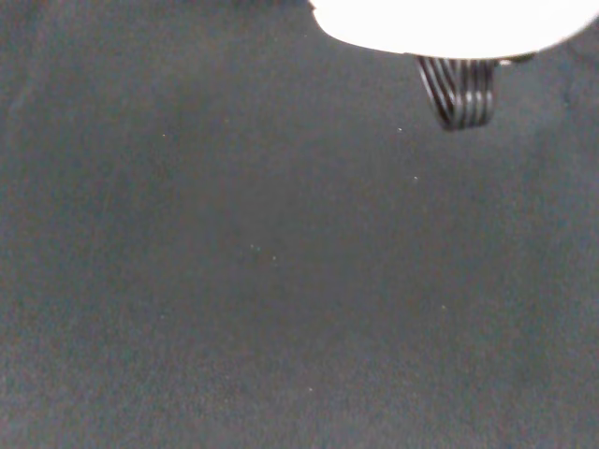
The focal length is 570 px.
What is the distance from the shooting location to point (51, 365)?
0.776 feet

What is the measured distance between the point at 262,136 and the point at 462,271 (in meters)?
0.100

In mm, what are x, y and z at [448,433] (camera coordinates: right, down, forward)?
(55, 79, 218)

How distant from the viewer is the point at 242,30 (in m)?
0.253

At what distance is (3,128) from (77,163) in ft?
0.131

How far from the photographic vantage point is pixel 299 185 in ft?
0.784

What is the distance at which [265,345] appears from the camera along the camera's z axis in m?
0.229

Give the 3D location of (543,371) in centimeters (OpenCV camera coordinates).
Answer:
(9.2, 5.6, 22.0)

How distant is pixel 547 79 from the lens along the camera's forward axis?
23.7cm

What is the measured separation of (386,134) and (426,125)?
17 mm

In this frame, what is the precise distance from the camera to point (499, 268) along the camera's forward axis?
0.227 m

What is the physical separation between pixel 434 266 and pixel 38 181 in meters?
0.173

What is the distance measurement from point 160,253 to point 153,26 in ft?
0.336

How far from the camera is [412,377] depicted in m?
0.223

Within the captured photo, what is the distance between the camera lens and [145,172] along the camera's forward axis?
24.6 centimetres

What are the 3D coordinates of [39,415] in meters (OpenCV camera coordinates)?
(-0.106, 0.077, 0.233)

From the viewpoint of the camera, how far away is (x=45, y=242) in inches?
9.69

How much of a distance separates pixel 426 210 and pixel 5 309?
18.0cm
